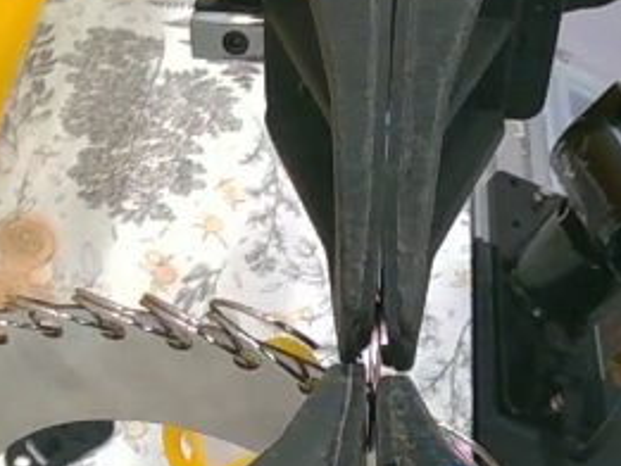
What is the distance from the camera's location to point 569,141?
0.50 metres

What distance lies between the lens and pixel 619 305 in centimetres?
59.2

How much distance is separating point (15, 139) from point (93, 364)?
350 millimetres

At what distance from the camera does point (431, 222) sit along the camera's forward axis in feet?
0.48

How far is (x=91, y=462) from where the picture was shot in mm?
392

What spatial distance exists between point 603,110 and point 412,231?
373 millimetres

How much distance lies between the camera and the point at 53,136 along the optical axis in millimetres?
503

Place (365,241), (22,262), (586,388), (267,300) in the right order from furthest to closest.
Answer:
(586,388) → (267,300) → (22,262) → (365,241)

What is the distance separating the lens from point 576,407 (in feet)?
1.69

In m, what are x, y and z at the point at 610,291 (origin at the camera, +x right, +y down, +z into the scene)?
(0.172, 0.033, 0.525)

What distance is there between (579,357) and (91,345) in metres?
0.43

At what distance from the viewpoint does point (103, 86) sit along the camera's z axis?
54.3 cm

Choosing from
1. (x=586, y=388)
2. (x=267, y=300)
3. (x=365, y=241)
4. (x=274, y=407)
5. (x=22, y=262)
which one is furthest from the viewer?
(x=586, y=388)

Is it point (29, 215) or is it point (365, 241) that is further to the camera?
point (29, 215)

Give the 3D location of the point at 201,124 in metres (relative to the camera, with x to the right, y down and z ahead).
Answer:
(-0.063, -0.063, 0.556)

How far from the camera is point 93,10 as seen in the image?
0.58 m

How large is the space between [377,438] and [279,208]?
0.43m

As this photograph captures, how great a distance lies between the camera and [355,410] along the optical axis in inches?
4.76

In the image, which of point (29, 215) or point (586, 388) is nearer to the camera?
point (29, 215)

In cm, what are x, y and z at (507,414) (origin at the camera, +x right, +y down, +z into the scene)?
(10.7, 9.9, 49.8)

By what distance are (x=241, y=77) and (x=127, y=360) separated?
449mm

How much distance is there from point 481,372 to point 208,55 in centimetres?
34.6

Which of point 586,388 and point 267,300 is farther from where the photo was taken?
point 586,388
